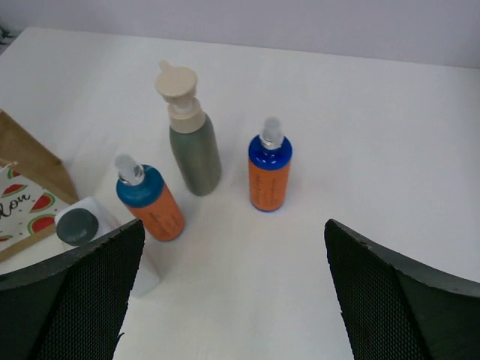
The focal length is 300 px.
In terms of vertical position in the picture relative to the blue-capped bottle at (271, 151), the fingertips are further down.
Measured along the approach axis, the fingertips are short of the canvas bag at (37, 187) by 17.2 centimetres.
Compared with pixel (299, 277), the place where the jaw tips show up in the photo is higher.
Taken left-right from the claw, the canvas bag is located 27.3 centimetres to the left.
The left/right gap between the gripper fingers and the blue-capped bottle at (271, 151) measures 4.1 centimetres to the right.
